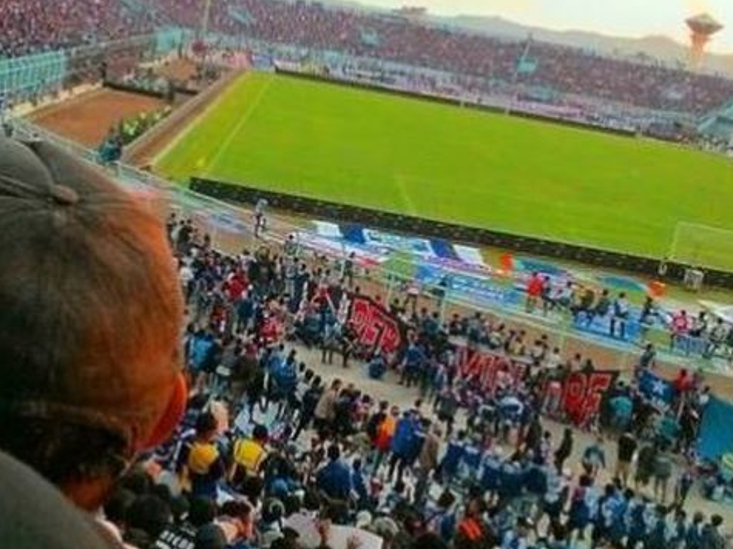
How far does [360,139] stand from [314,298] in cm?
3027

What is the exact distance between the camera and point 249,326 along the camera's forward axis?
1906 centimetres

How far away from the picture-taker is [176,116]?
4543 centimetres

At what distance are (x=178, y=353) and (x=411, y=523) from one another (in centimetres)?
955

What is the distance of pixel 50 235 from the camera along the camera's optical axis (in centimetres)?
118

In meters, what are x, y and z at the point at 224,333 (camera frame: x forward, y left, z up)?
(17.03, 2.16, -0.90)

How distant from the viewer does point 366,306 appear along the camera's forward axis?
2044 centimetres

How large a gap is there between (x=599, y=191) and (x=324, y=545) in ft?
142

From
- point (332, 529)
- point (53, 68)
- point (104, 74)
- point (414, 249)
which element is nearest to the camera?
point (332, 529)

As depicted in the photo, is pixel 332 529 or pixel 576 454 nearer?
pixel 332 529

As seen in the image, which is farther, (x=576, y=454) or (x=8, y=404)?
(x=576, y=454)

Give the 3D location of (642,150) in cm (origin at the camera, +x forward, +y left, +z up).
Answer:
(6864, -1664, 752)

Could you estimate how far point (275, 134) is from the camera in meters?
48.0

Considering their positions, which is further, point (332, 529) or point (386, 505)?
point (386, 505)

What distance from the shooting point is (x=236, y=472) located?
935 centimetres

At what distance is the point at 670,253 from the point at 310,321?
20369mm

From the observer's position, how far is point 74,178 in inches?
50.6

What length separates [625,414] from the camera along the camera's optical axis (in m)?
18.4

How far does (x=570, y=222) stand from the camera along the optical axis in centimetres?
4009

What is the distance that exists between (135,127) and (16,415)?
3861cm

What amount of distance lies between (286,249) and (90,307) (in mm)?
24351

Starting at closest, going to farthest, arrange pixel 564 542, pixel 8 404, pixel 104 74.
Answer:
pixel 8 404 < pixel 564 542 < pixel 104 74

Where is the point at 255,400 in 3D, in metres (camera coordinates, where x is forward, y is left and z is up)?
(14.57, 1.44, -1.63)
